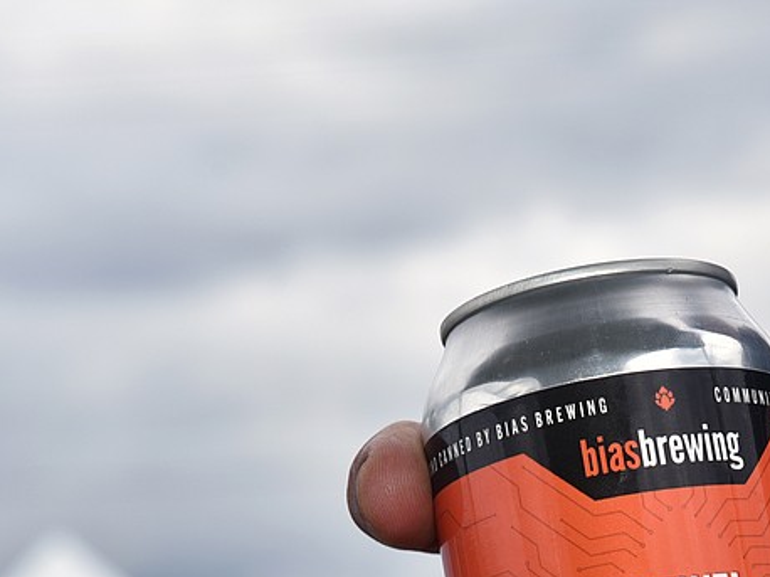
* **the can lid near (584, 276) measured length (m):** 0.051
